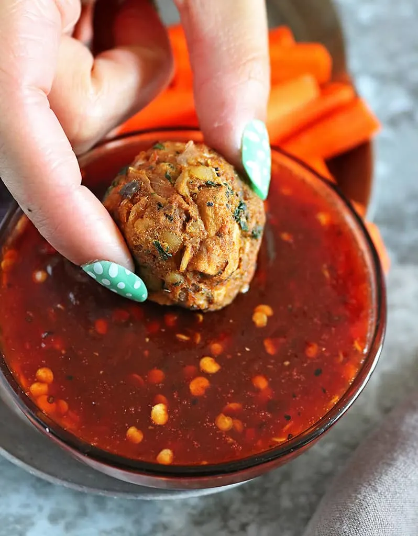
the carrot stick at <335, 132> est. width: 12 mm
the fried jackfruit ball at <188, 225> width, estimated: 37 mm
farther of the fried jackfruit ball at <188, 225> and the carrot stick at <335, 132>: The carrot stick
